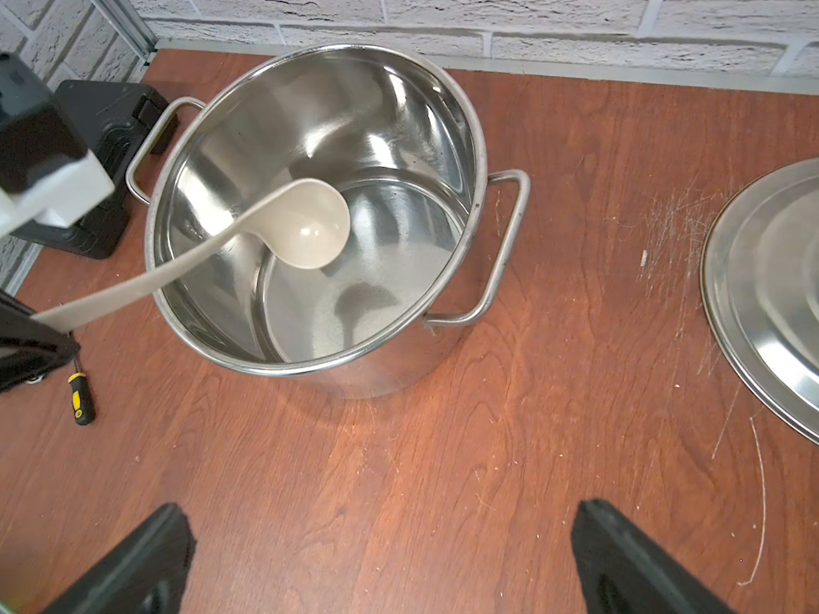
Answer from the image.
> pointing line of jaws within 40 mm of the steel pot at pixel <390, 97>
No
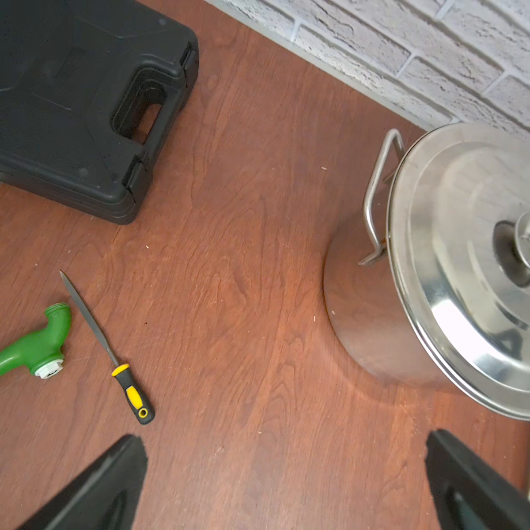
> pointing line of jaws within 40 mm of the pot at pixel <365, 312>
No
